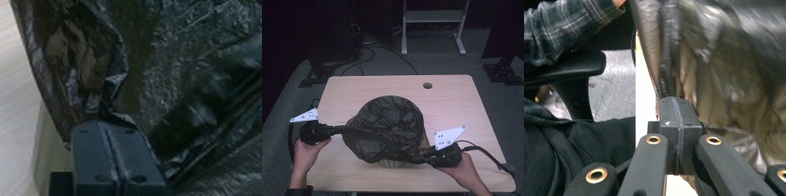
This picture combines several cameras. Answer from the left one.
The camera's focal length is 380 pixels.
Next: depth of the surface at column 23, row 160 minus depth of the bag seen at column 224, row 49. I need it in cm.
about 15.5 centimeters
Guess how far the surface at column 193, row 106 is from the lens. I need it in cm.
about 12.3 centimeters
Need depth of the surface at column 71, row 54 from the camera. I need it in cm.
about 16.1 centimeters
Would you say the surface at column 136, row 163 is behind the surface at column 181, row 9, depth-wise, from the camera's view?
no
I'd like the distance from the camera to the surface at column 238, row 158. I need it in cm.
about 11.6 centimeters
How far is the surface at column 193, row 106 to the bag seen at column 224, row 49, in cm?
about 2.0 centimeters
Quick one: depth of the surface at column 195, row 190, in cm?
about 11.8 centimeters
Any idea how far the surface at column 71, row 54 is from the surface at column 136, row 163, in cm?
about 8.4 centimeters
